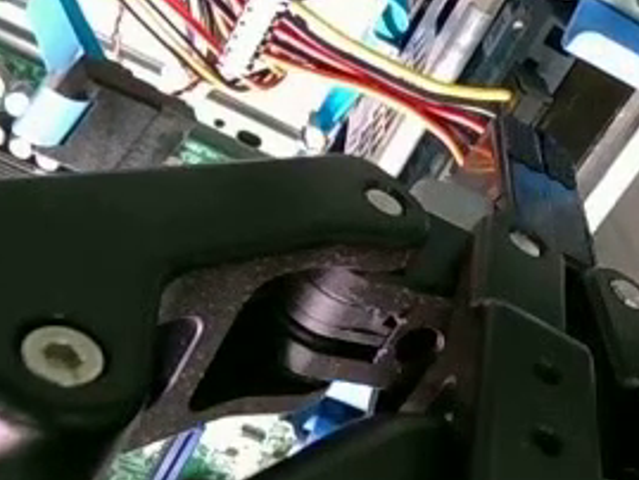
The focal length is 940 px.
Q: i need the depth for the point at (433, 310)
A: roughly 114 millimeters
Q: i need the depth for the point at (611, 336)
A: roughly 114 millimeters
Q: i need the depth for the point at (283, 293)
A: roughly 110 millimeters
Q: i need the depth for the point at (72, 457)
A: roughly 72 millimeters
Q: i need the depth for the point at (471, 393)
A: roughly 86 millimeters
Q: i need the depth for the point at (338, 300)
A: roughly 111 millimeters
